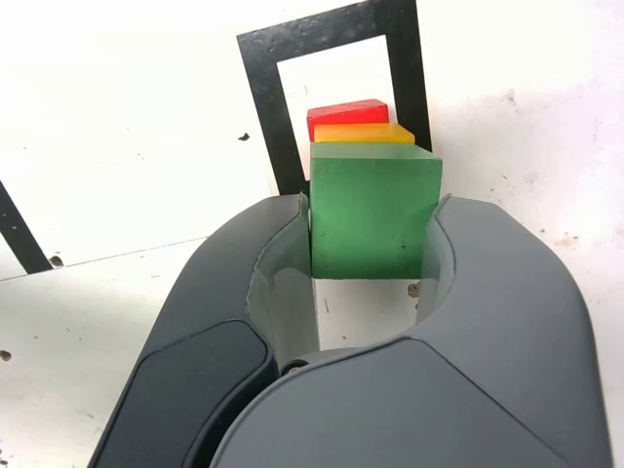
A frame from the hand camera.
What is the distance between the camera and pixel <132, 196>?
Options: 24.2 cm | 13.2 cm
24.2 cm
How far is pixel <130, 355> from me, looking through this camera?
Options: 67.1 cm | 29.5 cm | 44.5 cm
29.5 cm
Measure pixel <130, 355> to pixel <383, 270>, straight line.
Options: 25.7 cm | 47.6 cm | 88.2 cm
25.7 cm
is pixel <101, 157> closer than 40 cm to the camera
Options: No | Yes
Yes
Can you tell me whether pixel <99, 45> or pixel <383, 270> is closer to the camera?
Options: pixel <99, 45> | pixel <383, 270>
pixel <383, 270>
